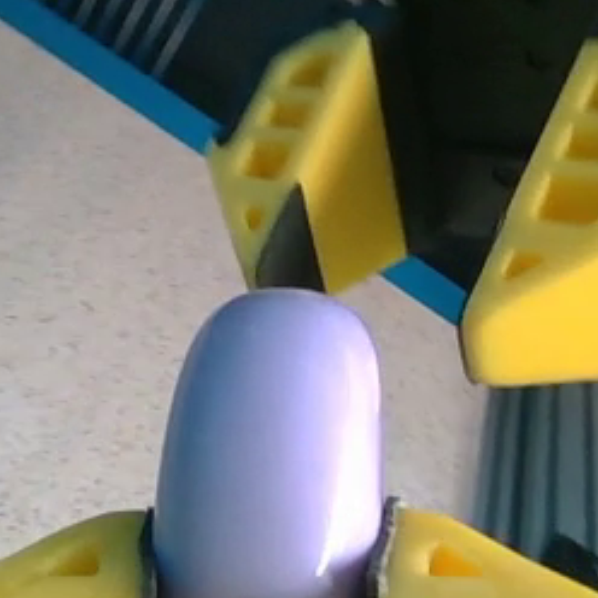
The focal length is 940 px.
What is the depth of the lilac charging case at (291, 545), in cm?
7.9
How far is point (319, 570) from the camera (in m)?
0.074
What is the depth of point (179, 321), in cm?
54.2
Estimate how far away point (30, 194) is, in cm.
55.9
